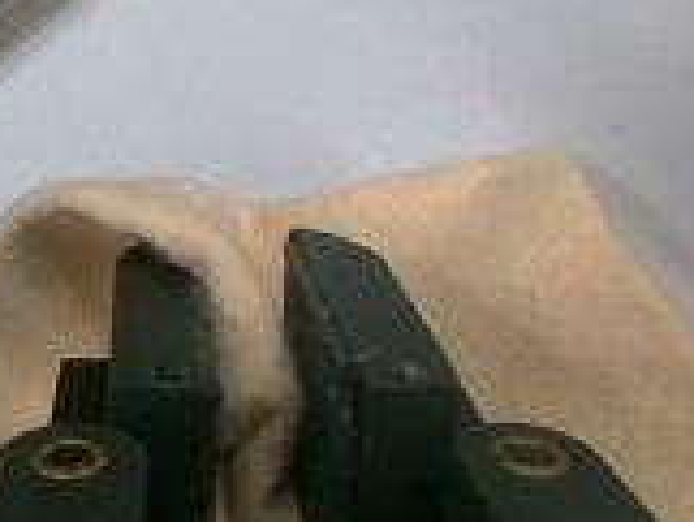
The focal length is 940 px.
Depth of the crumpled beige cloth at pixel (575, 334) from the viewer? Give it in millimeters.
99 millimeters
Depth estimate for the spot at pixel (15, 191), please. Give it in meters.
0.133 meters
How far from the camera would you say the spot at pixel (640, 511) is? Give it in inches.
2.7 inches
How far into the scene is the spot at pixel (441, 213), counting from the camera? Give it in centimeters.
10.6 centimeters
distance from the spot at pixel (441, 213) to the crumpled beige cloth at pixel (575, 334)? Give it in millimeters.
19 millimeters
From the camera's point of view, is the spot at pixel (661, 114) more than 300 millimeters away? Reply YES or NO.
NO
